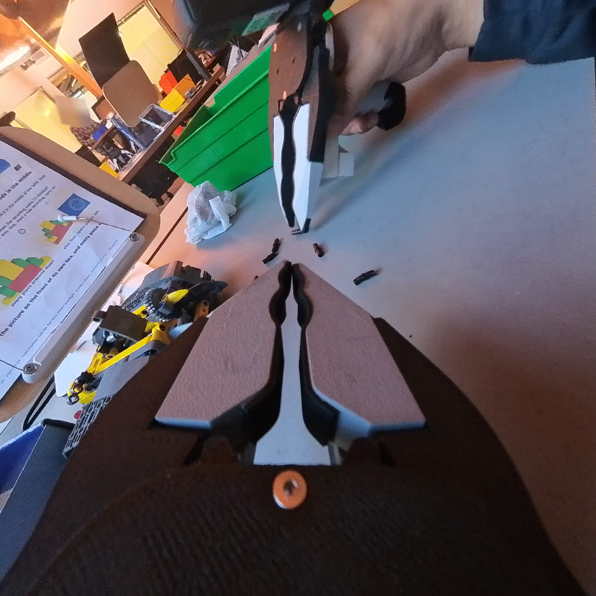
Seen from the camera, pixel <362, 74> lies at a depth of 21.9 cm.
The z-distance from the camera to pixel <575, 308> is 12.9 cm.
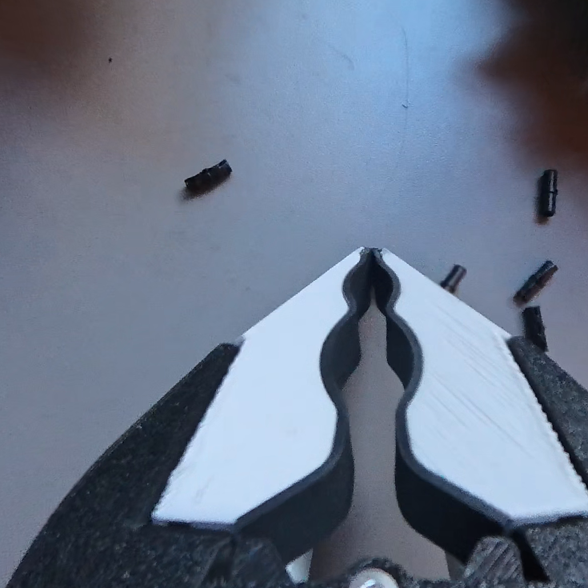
Seen from the camera, pixel <280, 144> lies at a depth of 17.0 cm.
The z-distance from the camera to pixel <14, 546> is 16.5 cm.
